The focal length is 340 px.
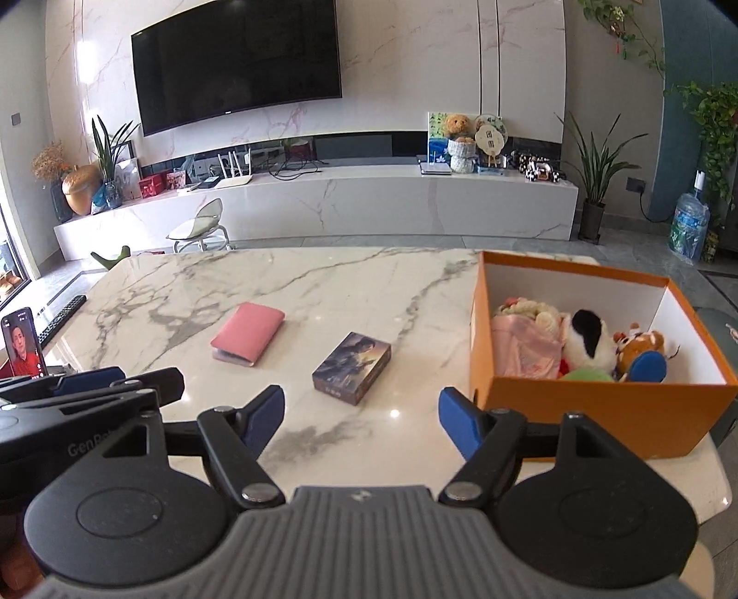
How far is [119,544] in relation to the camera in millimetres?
34

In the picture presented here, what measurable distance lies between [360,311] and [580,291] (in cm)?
31.2

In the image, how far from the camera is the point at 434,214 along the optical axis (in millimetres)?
1603

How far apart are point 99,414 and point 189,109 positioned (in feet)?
6.440

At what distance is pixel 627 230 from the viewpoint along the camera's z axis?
1722 mm

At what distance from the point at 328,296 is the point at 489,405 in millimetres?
345

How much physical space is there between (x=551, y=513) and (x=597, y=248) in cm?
195.6

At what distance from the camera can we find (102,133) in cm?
151.6

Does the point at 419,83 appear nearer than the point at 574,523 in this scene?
No

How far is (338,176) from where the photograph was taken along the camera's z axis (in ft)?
5.153

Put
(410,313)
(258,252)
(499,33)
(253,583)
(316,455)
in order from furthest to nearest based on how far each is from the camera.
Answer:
(499,33), (258,252), (410,313), (316,455), (253,583)

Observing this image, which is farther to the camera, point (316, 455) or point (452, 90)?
point (452, 90)

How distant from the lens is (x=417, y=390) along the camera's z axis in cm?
38.1

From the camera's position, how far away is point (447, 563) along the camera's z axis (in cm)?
3.9

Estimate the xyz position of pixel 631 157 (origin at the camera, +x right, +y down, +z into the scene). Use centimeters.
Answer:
(163.4, -93.3, 147.5)

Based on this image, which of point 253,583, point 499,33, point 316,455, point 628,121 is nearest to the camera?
point 253,583

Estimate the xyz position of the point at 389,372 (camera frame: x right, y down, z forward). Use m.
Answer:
(0.031, 0.073, 0.406)

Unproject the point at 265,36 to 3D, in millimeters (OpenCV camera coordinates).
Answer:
(-474, -1333, 1233)

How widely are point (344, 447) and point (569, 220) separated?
1730 millimetres

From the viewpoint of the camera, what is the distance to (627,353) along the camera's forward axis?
29.9 centimetres

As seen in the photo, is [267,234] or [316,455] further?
[267,234]

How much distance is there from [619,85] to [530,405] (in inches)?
84.34

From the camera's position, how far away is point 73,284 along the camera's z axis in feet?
5.339
